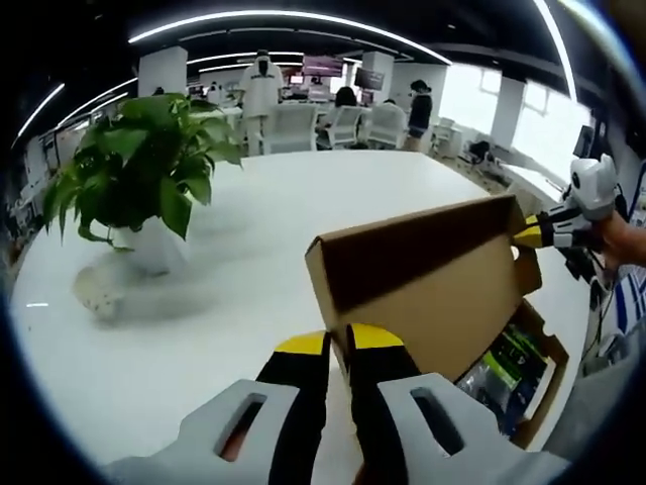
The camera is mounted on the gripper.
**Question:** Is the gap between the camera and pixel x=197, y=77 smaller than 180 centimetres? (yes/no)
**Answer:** no

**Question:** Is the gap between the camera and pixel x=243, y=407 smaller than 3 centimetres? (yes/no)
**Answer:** no

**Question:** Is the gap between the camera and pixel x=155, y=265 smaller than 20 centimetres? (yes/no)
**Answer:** no

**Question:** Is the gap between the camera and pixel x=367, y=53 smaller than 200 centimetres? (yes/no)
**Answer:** no

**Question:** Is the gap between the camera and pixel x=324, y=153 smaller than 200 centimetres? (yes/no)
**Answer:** yes

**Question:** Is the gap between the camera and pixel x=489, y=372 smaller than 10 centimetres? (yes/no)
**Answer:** no

